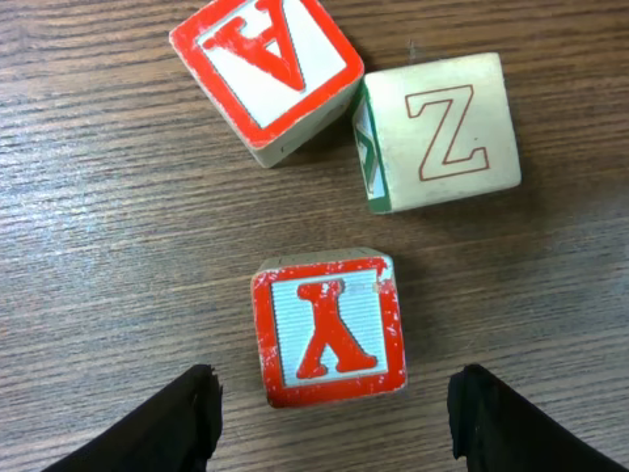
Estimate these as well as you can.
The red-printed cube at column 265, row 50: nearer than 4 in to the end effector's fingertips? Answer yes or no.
Yes.
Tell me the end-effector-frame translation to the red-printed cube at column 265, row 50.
Left: 0.6 in, then up: 2.7 in, then forward: 0.9 in.
